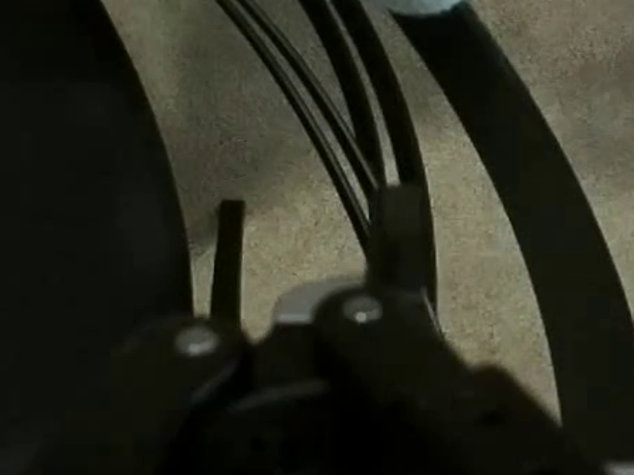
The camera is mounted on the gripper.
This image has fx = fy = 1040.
### How far does the camera sit from the point at [78, 436]? Tell me briefly.
That's 10.5 centimeters.

### Is it the case that the point at [577, 338] is closer to the camera than the point at [633, 139]? (yes/no)
yes

### Is the point at [60, 21] less than 40 centimeters from the camera? (yes/no)
no

### Say the depth of the point at [308, 341]. Tell me briefly.
Depth: 12.7 centimeters.

### Report the depth value at the point at [590, 151]. Tell me briefly.
About 125.0 centimeters from the camera.

### What is the distance between the point at [308, 341] and the point at [633, 139], measured point to point? Tell me briefly.
Roughly 120.1 centimeters.

### Tell me the distance from the viewpoint to the point at [522, 403]. Tell me briefly.
Around 9.7 centimeters.

